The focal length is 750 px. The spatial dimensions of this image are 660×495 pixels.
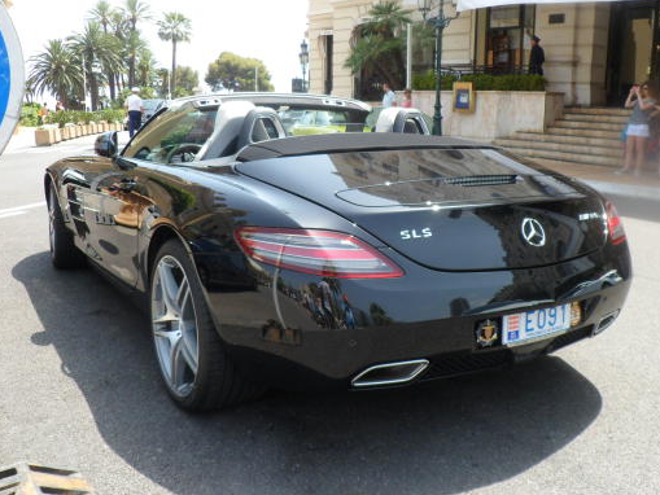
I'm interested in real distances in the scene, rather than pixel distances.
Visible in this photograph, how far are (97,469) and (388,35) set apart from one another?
2282 cm

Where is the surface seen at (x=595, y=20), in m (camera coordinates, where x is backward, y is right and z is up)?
(-18.47, 6.60, 5.65)

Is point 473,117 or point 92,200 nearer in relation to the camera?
point 92,200

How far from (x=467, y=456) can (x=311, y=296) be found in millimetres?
880

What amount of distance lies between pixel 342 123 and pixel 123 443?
9.10 feet

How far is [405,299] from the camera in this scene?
8.55ft

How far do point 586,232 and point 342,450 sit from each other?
4.36 feet

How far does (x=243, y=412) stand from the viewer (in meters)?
3.26

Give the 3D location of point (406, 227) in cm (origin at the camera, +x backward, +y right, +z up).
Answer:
(-272, 28, 7)

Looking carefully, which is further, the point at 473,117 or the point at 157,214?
the point at 473,117

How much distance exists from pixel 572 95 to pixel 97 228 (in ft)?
53.4

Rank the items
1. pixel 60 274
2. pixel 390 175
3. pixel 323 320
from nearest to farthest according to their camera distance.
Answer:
pixel 323 320, pixel 390 175, pixel 60 274

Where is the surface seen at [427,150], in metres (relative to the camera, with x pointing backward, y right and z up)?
(-3.58, 0.46, 0.46)

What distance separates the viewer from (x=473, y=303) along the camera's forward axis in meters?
2.69

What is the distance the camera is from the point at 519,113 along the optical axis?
57.2ft

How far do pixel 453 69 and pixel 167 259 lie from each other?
19527mm

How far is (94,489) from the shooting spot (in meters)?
2.65

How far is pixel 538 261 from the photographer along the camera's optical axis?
2.87 metres

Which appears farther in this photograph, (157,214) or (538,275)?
(157,214)

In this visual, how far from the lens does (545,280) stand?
2849 millimetres

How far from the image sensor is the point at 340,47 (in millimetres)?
28213

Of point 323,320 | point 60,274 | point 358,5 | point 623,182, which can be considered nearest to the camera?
point 323,320

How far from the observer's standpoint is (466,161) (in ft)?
11.4
